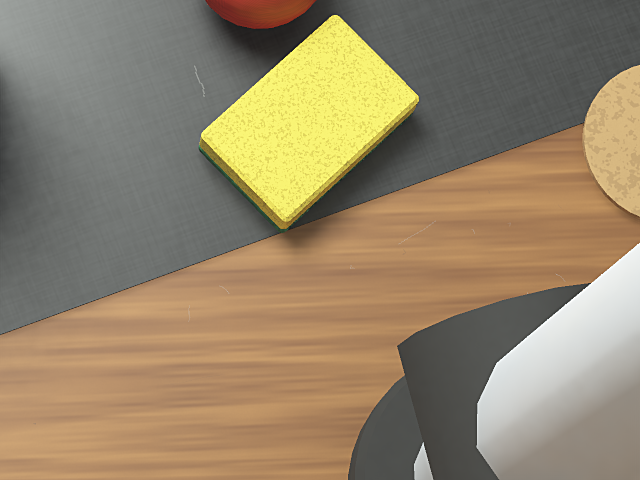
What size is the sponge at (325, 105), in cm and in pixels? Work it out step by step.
Physical span: about 9.6 cm
Endpoints: (236, 188), (378, 57)
Span in the image = sqrt((378 - 236)^2 + (188 - 57)^2) = 193 px
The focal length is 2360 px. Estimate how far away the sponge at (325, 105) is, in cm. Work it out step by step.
Distance from the camera = focal length * physical span / span in the image = 2360 * 9.6 / 193 = 117.4 cm
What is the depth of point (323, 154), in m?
1.153
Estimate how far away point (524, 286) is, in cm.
117.5
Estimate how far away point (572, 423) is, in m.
0.860
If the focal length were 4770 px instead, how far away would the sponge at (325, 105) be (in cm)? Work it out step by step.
Distance from the camera = focal length * physical span / span in the image = 4770 * 9.6 / 193 = 237.3 cm
